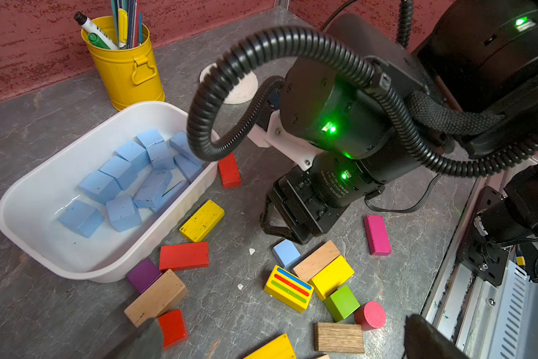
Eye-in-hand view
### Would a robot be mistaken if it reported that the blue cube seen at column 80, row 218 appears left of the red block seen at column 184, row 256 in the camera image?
No.

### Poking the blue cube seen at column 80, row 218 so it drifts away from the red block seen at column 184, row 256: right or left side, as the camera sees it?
Right.

